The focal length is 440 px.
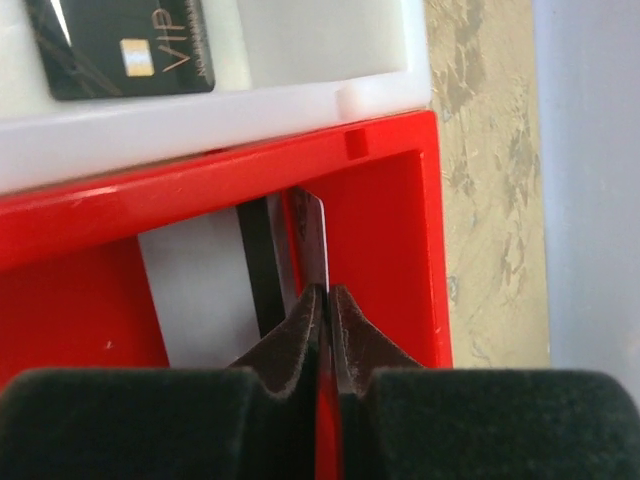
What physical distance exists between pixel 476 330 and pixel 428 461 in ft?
1.013

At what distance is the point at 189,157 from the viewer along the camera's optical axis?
8.4 cm

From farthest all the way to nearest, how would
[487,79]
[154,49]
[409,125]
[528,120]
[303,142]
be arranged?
[528,120], [487,79], [154,49], [409,125], [303,142]

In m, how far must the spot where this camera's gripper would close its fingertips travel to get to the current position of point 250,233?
0.041

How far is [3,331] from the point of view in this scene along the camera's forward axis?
12.7cm

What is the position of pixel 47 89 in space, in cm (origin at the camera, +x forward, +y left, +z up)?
(12.8, 8.0, 4.4)

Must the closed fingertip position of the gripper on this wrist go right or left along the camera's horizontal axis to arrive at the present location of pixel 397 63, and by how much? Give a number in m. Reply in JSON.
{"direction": "right", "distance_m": 0.020}

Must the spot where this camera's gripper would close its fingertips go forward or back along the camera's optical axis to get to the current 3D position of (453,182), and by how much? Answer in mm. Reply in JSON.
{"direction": "forward", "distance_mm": 124}

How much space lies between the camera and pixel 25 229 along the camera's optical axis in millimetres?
67

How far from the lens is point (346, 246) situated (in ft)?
0.519

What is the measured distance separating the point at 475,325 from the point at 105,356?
25.1 centimetres

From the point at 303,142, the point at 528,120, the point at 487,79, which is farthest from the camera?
the point at 528,120

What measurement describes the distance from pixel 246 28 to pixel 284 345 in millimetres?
126

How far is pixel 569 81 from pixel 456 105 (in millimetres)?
152

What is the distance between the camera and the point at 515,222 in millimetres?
336

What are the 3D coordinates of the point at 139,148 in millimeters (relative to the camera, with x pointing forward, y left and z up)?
(78, 32, 16)

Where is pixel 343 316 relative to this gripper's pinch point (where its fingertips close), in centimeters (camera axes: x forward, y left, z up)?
(-4.1, -0.4, -0.2)

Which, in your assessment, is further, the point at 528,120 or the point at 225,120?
the point at 528,120

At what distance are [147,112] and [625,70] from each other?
1.216 feet

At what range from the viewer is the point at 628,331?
0.385 meters

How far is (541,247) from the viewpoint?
37.0 centimetres

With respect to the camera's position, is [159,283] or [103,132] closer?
[103,132]

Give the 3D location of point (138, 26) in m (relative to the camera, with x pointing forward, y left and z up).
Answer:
(0.141, 0.058, 0.069)

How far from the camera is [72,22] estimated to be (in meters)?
0.130

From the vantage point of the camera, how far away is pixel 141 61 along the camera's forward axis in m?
0.143

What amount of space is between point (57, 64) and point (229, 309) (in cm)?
9.8
